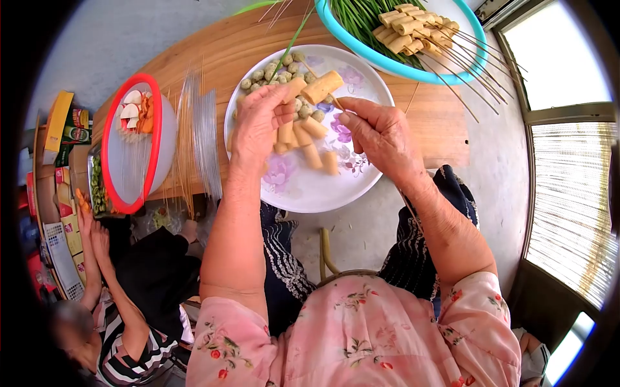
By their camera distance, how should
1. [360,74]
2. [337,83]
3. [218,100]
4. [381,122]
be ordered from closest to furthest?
[381,122], [337,83], [360,74], [218,100]

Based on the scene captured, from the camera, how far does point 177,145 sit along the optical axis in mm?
408

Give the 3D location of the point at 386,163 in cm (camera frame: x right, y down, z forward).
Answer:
(6.6, -2.7, 19.5)

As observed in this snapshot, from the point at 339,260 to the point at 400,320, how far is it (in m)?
0.540

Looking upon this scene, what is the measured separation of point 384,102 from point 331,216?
1.509 ft

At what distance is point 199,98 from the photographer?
0.390 meters

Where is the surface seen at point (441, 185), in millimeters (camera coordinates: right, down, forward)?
(229, -9, 334)

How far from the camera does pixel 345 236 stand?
0.727 meters

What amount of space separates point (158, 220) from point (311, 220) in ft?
2.646

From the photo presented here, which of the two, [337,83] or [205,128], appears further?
[205,128]

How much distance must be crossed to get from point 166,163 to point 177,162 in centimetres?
4.2

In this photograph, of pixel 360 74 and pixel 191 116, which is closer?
pixel 360 74

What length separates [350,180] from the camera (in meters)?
0.400

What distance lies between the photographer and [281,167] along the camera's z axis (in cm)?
40.0

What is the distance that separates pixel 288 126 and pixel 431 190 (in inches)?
10.83

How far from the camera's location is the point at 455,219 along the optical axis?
205mm

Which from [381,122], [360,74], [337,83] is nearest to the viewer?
[381,122]

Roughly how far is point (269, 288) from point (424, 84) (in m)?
0.511

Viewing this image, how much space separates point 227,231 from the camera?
0.220 meters

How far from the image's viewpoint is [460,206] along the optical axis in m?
0.268

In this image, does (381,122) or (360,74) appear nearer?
(381,122)

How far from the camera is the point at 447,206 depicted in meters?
0.207

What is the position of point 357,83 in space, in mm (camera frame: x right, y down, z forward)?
(73, -222, 368)
